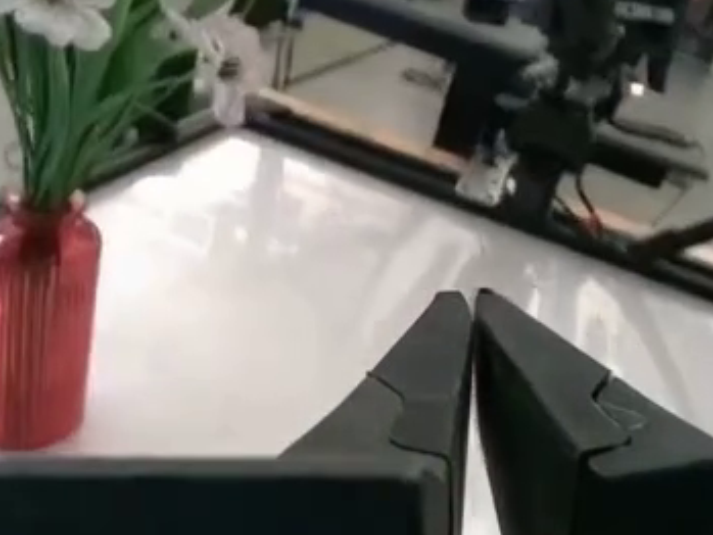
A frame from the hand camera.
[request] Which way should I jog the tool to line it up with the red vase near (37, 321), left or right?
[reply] left
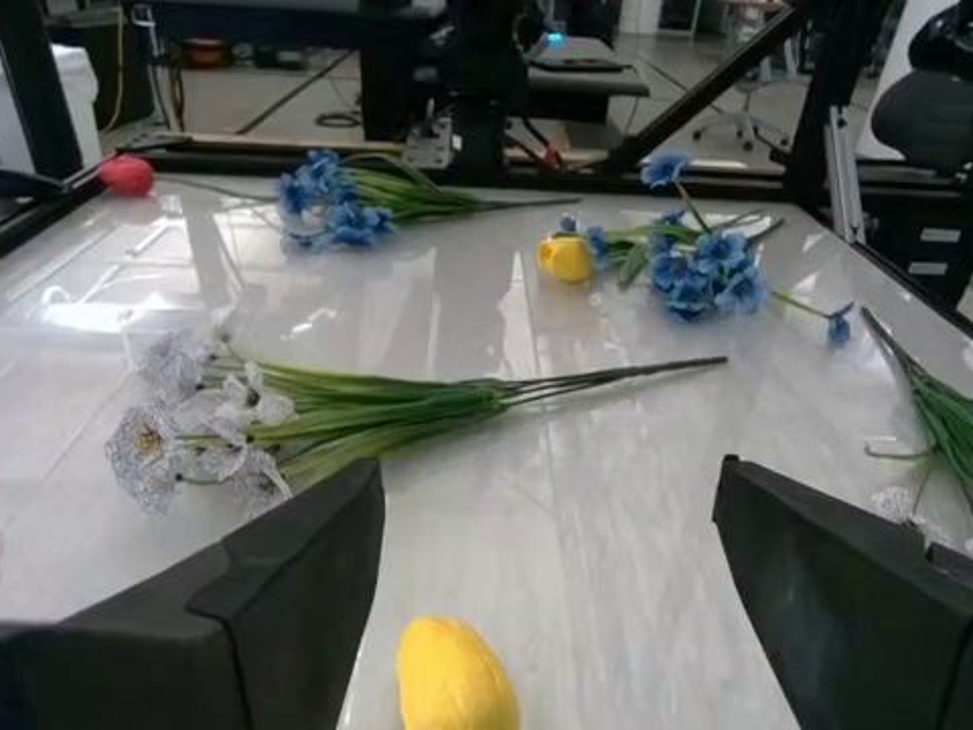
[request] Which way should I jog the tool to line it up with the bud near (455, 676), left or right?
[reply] left
